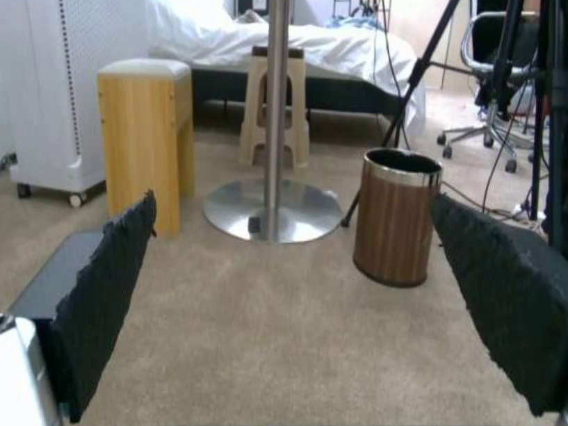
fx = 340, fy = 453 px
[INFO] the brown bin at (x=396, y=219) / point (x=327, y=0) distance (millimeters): 4108
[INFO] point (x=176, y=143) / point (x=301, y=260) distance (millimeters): 495
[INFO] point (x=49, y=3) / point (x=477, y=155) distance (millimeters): 2469
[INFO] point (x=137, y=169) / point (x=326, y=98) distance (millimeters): 1523
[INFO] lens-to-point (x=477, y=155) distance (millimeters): 2348
